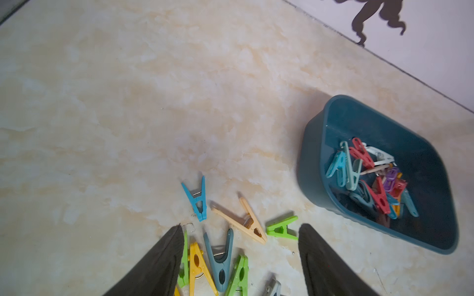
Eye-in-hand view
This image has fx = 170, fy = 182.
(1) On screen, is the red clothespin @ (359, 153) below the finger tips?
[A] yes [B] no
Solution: [B] no
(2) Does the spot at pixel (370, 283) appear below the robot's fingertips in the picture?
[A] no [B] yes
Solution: [B] yes
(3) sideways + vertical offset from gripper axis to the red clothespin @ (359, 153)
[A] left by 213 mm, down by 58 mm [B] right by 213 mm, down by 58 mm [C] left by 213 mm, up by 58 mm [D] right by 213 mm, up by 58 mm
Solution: [B] right by 213 mm, down by 58 mm
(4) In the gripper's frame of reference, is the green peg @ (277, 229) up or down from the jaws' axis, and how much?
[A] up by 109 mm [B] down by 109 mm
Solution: [B] down by 109 mm
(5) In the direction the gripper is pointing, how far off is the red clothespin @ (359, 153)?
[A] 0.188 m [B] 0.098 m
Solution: [A] 0.188 m
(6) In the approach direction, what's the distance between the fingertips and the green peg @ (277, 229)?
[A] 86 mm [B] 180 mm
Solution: [A] 86 mm
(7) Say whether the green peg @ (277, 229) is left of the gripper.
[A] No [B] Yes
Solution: [A] No
